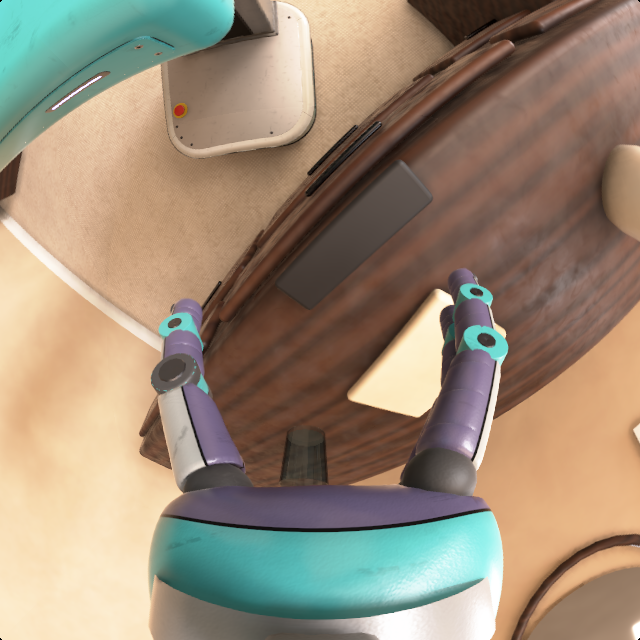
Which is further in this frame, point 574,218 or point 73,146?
point 73,146

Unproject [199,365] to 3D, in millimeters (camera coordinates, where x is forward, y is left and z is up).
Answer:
(88, 42, -16)

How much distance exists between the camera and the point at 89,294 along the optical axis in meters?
1.134

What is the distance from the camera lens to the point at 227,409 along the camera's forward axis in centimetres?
42.1

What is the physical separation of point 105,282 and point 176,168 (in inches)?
30.65

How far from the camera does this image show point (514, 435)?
0.904 metres

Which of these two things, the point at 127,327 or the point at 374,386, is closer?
the point at 374,386

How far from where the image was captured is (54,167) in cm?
72.4

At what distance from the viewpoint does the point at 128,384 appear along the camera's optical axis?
1072mm

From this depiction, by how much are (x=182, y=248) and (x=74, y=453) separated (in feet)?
3.320

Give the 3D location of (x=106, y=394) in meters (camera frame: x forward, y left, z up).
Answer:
(0.953, 0.988, -0.345)

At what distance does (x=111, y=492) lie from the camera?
0.711 meters

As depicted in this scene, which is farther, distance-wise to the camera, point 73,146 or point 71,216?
point 71,216

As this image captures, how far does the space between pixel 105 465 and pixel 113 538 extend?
1.033 feet

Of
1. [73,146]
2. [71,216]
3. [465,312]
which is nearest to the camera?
[465,312]

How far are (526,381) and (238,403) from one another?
506 millimetres

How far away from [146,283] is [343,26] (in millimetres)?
1394

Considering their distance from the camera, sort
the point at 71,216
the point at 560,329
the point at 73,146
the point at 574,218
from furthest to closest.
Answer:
1. the point at 71,216
2. the point at 73,146
3. the point at 560,329
4. the point at 574,218

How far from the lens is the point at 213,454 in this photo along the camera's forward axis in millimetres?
55

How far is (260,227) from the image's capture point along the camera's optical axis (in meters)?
1.011

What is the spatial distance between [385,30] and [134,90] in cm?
95.7

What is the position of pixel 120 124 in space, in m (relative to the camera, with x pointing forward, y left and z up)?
(0.687, 0.812, 0.796)

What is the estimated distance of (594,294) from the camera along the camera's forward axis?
0.269 metres
